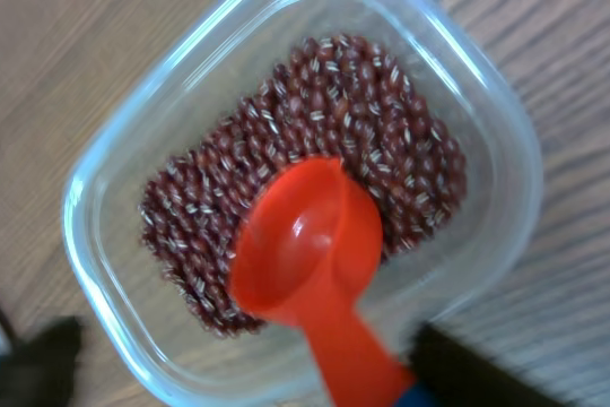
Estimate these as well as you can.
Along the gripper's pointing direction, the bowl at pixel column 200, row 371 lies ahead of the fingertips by 8.8 centimetres.
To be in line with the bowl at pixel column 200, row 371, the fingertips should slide 3.1 centimetres to the left.
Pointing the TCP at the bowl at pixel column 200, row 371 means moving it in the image down.
